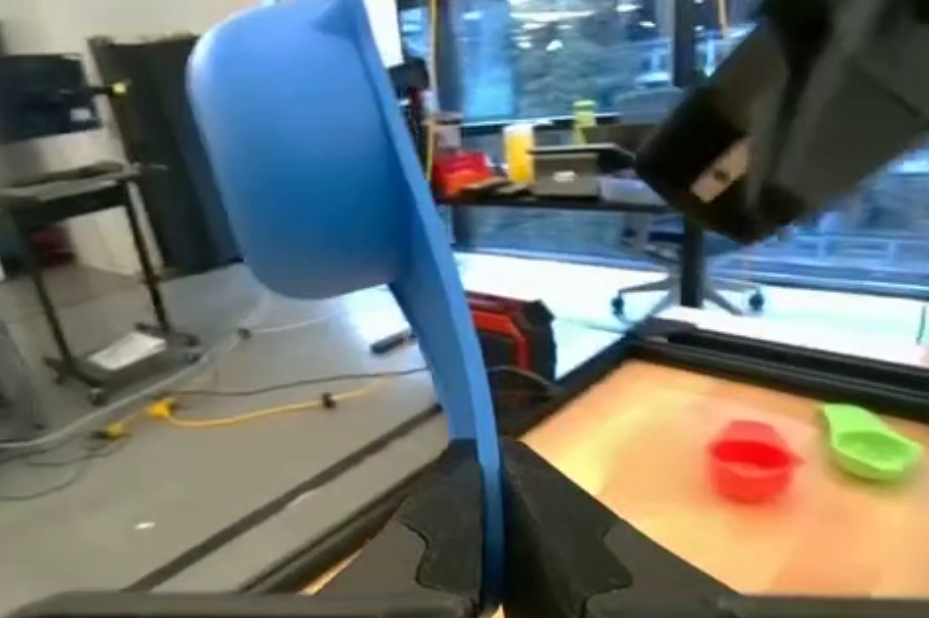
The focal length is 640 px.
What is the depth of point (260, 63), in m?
0.113
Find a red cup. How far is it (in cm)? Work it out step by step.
Pixel: (755, 462)
Edge pixels: (720, 434), (780, 493)
Size in pixels = sqrt((780 - 720)^2 + (493 - 434)^2) = 84 px
Physical size: about 6.1 cm
Distance = focal length * physical size / size in pixels = 640 * 6.1 / 84 = 46.5 cm
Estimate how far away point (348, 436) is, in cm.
234.8
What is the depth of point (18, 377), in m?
2.782
